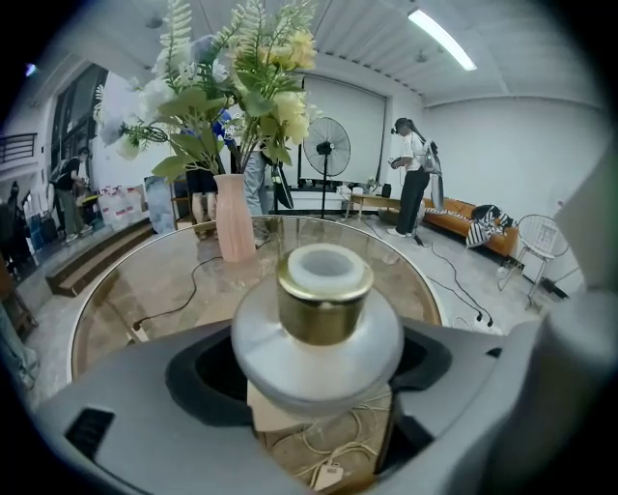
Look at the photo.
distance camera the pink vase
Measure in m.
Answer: 0.20
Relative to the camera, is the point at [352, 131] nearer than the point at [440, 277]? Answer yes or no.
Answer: No
